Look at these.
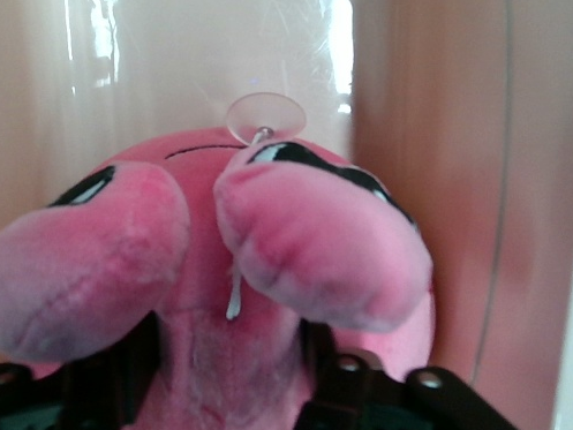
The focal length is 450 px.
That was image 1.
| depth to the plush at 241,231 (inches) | 4.6 |
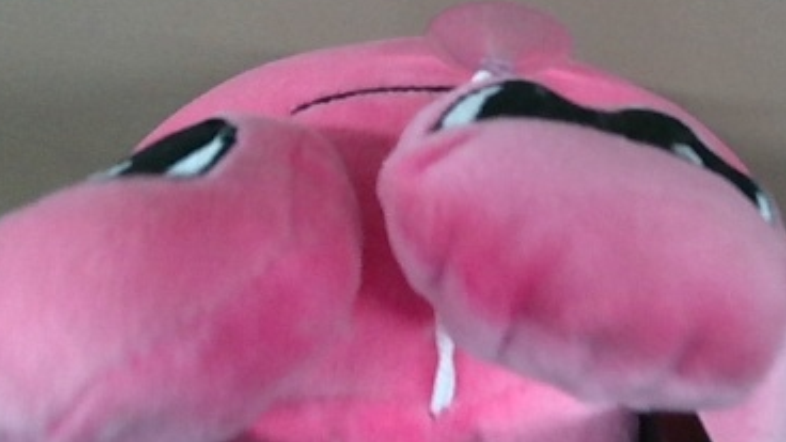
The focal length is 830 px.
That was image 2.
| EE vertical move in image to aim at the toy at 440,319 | up |
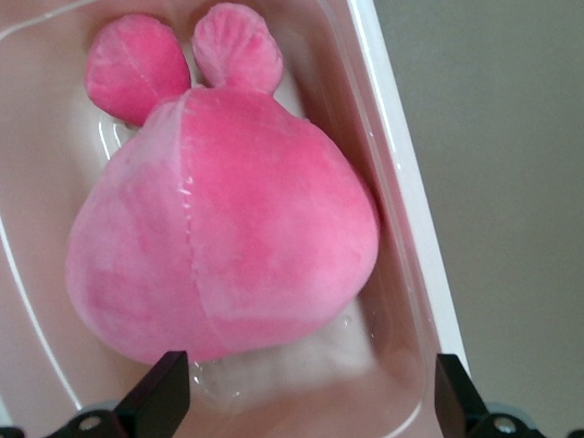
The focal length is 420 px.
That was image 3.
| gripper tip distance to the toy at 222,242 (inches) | 2.7 |
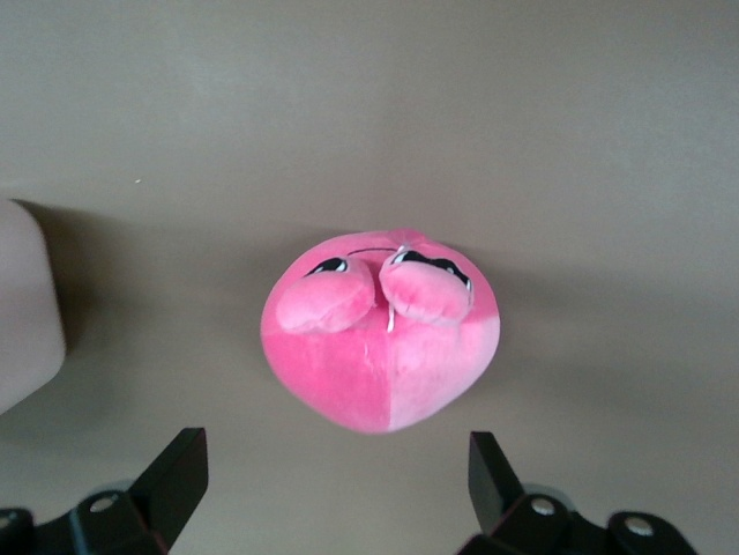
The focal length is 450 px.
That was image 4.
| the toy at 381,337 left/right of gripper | right |
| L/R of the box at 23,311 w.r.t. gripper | left |
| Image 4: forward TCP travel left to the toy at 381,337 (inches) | 4.7 |
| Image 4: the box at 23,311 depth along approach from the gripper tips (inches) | 9.3 |
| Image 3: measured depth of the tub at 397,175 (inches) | 7.9 |
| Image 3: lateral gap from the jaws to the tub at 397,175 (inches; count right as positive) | 1.4 |
